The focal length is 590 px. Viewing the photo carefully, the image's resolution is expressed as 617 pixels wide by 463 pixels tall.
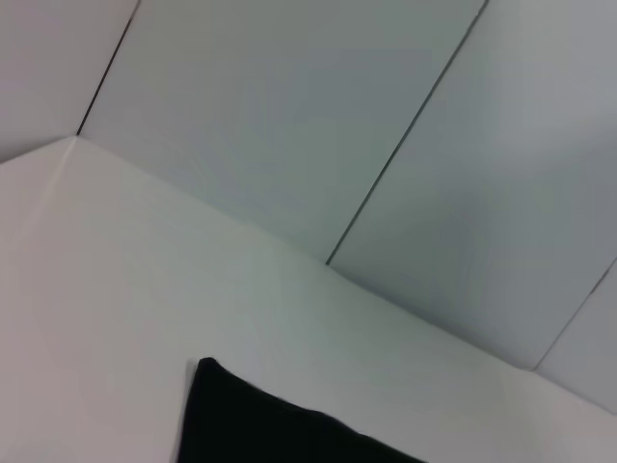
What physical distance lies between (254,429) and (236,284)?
0.788ft

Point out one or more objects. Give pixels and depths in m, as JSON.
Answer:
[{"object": "black shirt", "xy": [271, 428], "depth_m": 0.413}]

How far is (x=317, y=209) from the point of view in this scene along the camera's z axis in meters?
0.85

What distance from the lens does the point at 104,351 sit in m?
0.40

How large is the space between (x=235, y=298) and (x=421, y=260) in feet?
1.25

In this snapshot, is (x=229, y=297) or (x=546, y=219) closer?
(x=229, y=297)

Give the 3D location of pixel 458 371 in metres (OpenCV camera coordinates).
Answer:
(0.199, 0.174, 0.751)

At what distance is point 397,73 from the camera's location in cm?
79.9

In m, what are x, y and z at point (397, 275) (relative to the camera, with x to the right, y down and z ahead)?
(0.145, 0.060, 0.884)

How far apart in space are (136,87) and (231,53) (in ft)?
0.44

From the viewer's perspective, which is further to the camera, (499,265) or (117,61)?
(499,265)

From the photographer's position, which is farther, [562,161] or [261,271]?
[562,161]

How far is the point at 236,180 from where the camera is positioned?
2.726 ft

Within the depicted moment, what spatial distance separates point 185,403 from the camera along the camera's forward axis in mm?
395

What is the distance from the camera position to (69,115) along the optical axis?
75.8 cm

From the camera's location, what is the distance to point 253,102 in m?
0.80

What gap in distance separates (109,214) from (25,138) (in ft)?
0.56

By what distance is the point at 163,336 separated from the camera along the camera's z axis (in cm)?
45.5
